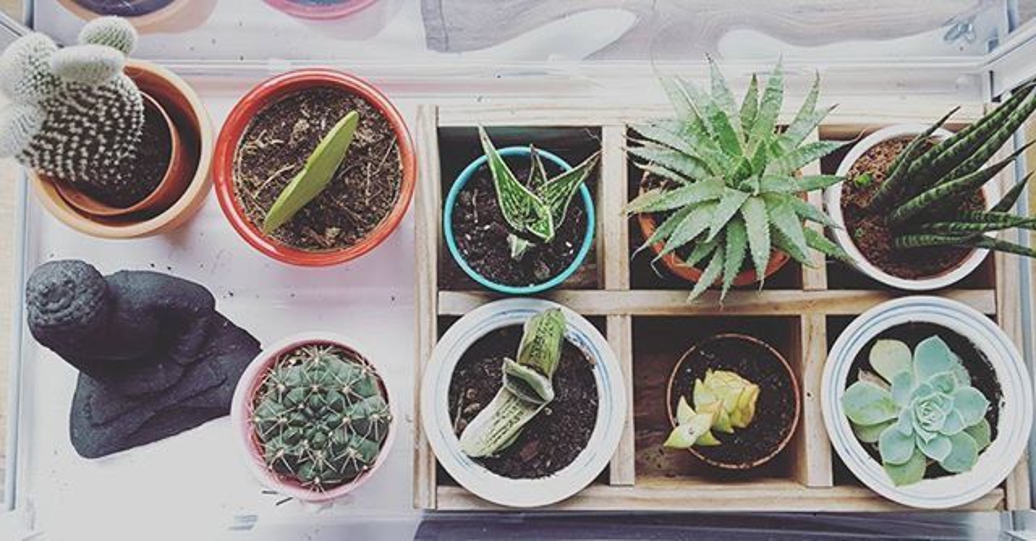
The wooden tray located at (677, 323) and the potted plant located at (730, 183) are twelve centimetres apart.
The real width of the wooden tray located at (677, 323) is roughly thirty-two centimetres.
The physical width of the white glazed planter located at (445, 423) comes out to ten centimetres.
The breadth of the teal rimmed pot located at (488, 281) is about seven centimetres.
To grasp the terracotta pot located at (274, 96), the gripper must open about ten centimetres.
Edge to edge, the potted plant located at (730, 183) spans ten centimetres.
